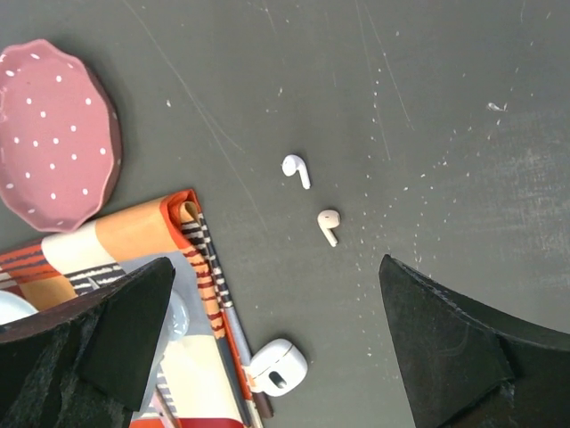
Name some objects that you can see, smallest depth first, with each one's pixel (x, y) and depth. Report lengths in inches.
- white earbud: [328, 219], 11.2 in
- white earbud: [291, 163], 11.3 in
- white earbud case: [279, 366], 12.3 in
- striped cloth: [202, 381], 14.7 in
- pink polka dot bowl: [61, 149], 14.7 in

